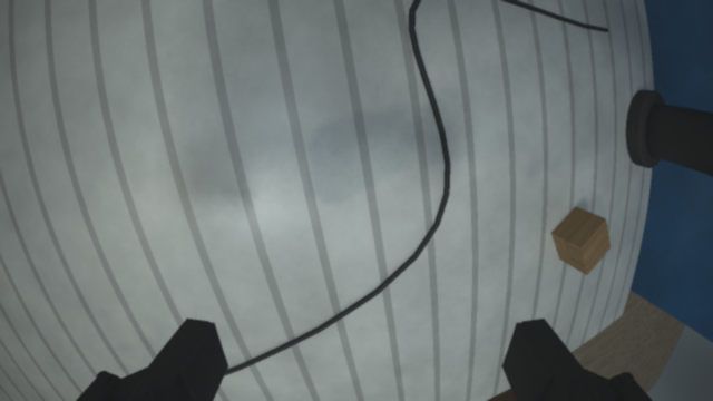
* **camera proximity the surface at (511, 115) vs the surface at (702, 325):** the surface at (511, 115)
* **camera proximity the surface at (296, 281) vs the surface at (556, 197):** the surface at (296, 281)
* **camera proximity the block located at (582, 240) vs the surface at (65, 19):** the surface at (65, 19)
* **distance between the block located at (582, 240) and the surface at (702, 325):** 0.368 meters
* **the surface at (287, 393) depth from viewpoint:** 0.244 meters
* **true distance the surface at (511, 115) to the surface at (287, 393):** 0.291 meters
